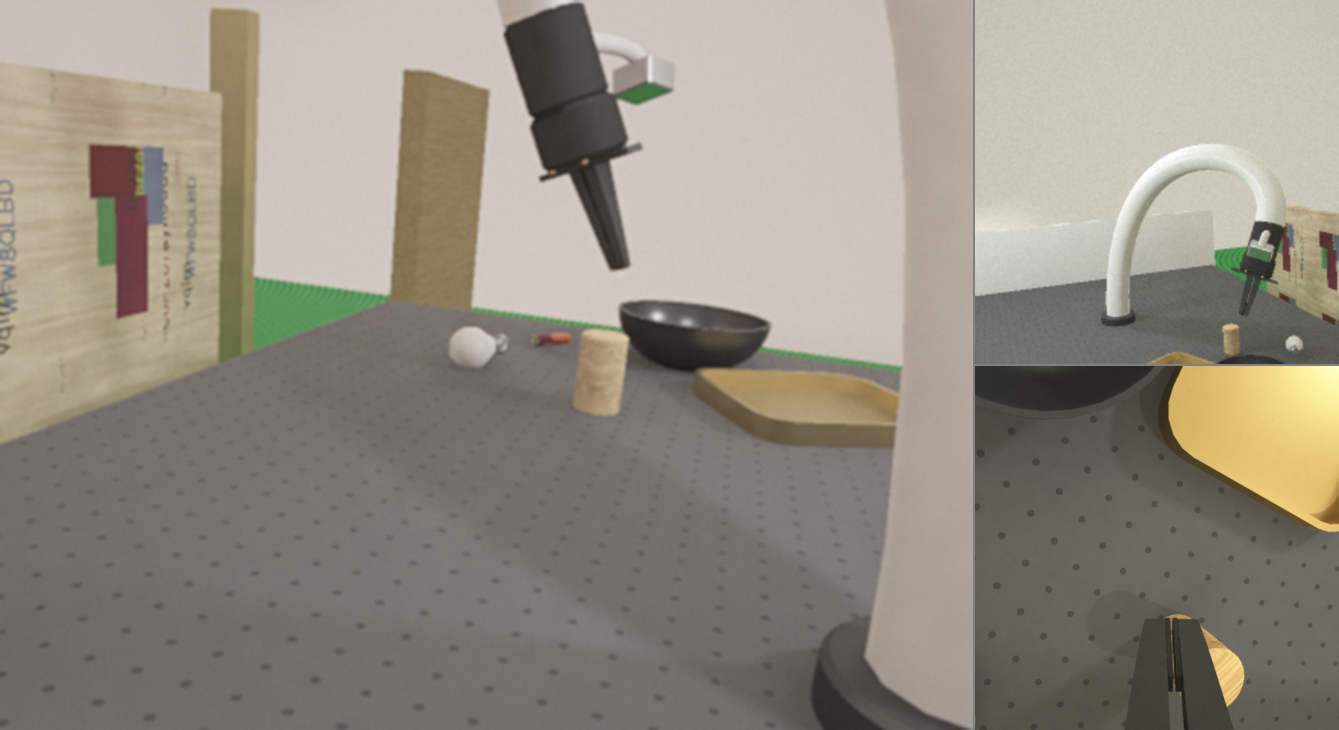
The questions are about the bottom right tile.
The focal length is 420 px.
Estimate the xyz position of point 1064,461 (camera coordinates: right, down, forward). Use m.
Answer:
(-0.047, -0.045, 0.215)

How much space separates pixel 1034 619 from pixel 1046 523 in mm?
52

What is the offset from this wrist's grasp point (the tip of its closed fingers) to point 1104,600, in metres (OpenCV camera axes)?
(-0.034, 0.003, 0.091)

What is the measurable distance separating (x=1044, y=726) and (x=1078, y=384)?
0.182 meters

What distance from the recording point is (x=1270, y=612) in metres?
0.266

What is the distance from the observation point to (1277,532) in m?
0.259

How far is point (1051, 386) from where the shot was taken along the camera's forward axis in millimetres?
196

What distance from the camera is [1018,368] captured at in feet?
0.643

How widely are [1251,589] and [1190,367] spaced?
133 millimetres

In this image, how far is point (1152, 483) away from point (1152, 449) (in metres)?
0.018

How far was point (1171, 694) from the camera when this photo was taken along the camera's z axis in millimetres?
253

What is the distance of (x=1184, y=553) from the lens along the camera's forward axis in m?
0.242

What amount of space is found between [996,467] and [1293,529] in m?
0.176

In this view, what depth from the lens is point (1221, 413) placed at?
0.766 feet

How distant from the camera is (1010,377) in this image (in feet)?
0.630

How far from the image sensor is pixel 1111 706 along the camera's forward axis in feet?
0.797

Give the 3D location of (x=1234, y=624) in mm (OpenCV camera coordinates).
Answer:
(48, 47, 259)

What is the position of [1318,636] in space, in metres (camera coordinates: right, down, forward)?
(0.107, 0.059, 0.280)

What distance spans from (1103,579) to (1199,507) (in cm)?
6.8
